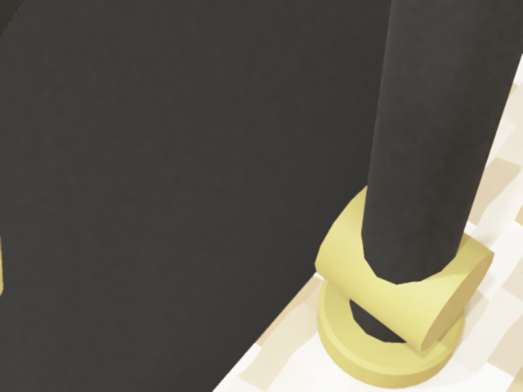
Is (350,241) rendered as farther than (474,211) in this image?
No

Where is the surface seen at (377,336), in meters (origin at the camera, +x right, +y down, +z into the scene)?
(0.090, 0.109, 0.701)

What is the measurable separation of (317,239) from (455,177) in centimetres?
121.6

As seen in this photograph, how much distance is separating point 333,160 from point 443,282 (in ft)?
4.009

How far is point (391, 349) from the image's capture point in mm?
700

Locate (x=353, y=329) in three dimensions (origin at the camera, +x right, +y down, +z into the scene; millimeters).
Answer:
(72, 105, 709)

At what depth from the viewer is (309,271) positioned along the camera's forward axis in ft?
5.517

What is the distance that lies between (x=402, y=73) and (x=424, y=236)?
0.145 m

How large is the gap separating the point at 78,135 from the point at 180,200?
269mm

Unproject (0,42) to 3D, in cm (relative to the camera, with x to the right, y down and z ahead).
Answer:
(-57.8, -34.1, 200.1)

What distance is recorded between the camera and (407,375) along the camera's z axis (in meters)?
0.694

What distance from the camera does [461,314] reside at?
71.9 centimetres

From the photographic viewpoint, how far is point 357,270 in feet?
2.099

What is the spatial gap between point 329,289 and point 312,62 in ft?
4.279

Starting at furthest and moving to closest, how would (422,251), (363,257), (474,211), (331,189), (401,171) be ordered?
(331,189) → (474,211) → (363,257) → (422,251) → (401,171)

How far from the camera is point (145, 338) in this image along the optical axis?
5.249 ft

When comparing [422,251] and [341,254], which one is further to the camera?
[341,254]

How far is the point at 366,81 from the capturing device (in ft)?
6.398

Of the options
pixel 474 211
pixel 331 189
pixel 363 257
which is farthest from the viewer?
pixel 331 189

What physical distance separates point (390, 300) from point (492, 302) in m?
0.171

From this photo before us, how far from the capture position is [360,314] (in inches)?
27.40

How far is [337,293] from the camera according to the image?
2.385 feet

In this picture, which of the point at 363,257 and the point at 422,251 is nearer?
the point at 422,251
